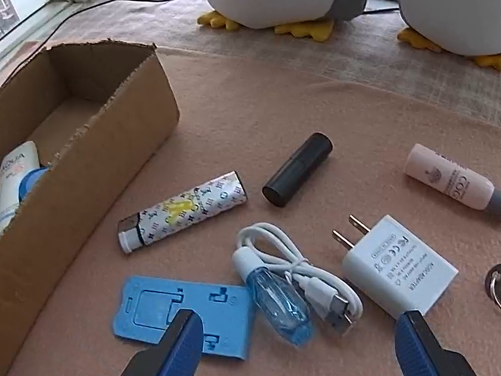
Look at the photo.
<question>In the frame, is the blue phone stand @ <152, 310> to the right or to the left of the black tube @ <297, 169>?</question>
<answer>Left</answer>
<question>Considering only the image's vertical axis, to reach the white charger, which way does the open cardboard box @ <99, 141> need to move?</question>
<answer>Down</answer>
<question>Which direction on screen, down or up, brings the blue phone stand @ <152, 310> to the patterned tube @ <183, 218>?</question>
<answer>Up</answer>
<question>For the open cardboard box @ <99, 141> to end up at the small blue spray bottle, does it shift right or left?</question>
<answer>Right</answer>
<question>Determine if the white charger sits right or left of the black tube @ <297, 169> in the picture.</question>
<answer>Right</answer>
<question>Pretend the robot grabs the open cardboard box @ <99, 141> and brings it to the pink tube @ <457, 182>. Does the gripper carry it left or right in the frame?</question>
<answer>Right</answer>
<question>Moving the patterned tube @ <183, 218> horizontally to reach the small blue spray bottle: right or left?</question>
<answer>Right</answer>
